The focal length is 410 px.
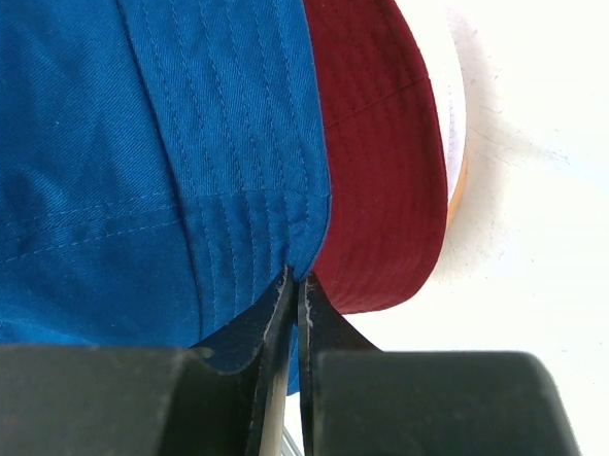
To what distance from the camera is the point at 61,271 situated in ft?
0.420

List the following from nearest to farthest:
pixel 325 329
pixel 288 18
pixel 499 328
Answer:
pixel 325 329, pixel 288 18, pixel 499 328

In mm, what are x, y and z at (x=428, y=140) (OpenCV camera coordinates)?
(48, -34, 155)

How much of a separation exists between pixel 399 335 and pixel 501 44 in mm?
206

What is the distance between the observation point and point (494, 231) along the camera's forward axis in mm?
236

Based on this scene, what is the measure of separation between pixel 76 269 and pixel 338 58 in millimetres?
111

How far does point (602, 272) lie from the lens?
193mm

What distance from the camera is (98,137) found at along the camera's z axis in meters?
0.126

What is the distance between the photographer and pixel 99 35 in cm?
12.1

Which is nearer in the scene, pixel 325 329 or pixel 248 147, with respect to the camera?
pixel 325 329

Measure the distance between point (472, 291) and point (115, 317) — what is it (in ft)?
0.677

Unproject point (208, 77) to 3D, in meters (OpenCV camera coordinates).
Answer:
(-0.029, -0.046, 0.124)

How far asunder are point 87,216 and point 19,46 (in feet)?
0.172

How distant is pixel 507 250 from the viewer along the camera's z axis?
0.231m

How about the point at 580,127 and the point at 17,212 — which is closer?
the point at 17,212

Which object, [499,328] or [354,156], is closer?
[354,156]

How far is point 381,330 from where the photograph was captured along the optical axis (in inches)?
12.66

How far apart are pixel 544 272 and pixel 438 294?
74mm

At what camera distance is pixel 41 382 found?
1.25 inches

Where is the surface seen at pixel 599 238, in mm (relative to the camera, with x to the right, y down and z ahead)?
(145, 5, 192)

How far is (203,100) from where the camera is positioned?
0.414 feet

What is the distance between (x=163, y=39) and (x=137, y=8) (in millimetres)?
11

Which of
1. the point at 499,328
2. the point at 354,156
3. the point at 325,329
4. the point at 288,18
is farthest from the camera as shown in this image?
the point at 499,328
